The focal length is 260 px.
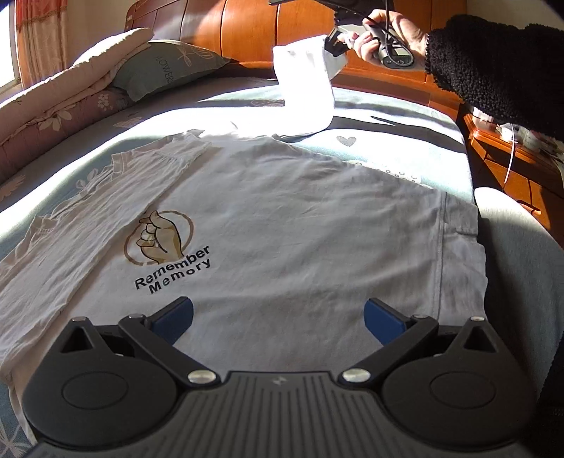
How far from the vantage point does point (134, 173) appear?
335mm

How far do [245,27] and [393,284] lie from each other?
3.346 feet

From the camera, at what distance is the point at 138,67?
25.79 inches

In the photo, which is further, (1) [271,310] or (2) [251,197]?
(2) [251,197]

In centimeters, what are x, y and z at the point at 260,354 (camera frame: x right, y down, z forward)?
(-1.2, 7.6, 16.0)

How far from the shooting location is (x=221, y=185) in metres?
0.30

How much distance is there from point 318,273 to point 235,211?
0.11m

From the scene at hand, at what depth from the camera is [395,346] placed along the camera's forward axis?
73 mm

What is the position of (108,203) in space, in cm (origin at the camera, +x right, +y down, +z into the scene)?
(-22.0, -4.4, 28.6)

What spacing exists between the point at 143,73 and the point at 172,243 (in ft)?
2.53

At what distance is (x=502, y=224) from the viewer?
0.857 feet

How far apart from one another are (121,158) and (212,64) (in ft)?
2.29

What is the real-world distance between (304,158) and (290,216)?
0.13 meters

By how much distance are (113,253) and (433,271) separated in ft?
1.00

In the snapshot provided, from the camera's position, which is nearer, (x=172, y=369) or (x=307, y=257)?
(x=172, y=369)

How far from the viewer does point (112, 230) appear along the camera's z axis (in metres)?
0.25

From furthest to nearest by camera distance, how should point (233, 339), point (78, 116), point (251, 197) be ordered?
1. point (78, 116)
2. point (251, 197)
3. point (233, 339)

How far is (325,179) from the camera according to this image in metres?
0.32

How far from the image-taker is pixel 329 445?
0.126 ft

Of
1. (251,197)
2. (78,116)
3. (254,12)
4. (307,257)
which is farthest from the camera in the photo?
(254,12)

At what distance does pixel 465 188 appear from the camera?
1.028ft

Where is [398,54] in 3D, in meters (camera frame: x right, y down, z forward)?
(0.150, -0.232, 0.247)

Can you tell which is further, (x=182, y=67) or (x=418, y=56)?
(x=182, y=67)
